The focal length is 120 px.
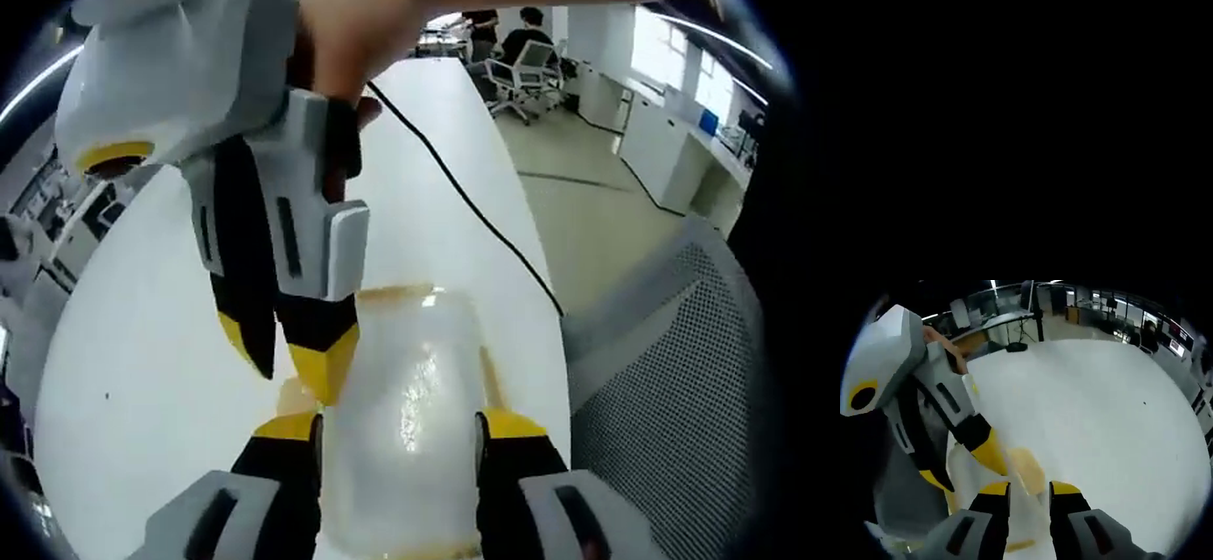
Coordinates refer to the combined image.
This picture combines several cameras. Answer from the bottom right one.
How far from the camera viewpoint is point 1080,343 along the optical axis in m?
0.51

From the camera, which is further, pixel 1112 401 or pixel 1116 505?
pixel 1112 401

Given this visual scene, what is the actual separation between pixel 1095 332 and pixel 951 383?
453.3 centimetres

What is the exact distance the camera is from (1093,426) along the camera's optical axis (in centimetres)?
24.8

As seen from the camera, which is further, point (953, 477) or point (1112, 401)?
point (1112, 401)

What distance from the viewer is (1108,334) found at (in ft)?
9.05

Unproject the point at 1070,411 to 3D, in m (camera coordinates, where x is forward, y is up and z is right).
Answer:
(0.278, 0.029, 0.099)

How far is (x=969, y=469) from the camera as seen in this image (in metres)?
0.23

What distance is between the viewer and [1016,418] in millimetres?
285

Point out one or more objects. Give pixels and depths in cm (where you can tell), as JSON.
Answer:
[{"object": "white table", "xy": [1102, 426], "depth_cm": 24.6}, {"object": "blurred container", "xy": [1025, 510], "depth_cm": 17.8}, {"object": "yellow latch", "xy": [1025, 468]}]

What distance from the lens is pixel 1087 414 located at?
26.7cm

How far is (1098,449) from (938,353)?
0.922 feet

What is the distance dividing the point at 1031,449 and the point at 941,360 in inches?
8.38

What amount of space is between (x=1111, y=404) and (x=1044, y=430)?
0.20 metres

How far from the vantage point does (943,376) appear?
0.226 feet

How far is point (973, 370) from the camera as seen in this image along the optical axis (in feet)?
1.48

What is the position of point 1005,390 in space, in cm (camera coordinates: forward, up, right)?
(34.6, 9.8, -6.7)

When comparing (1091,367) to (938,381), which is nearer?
(938,381)
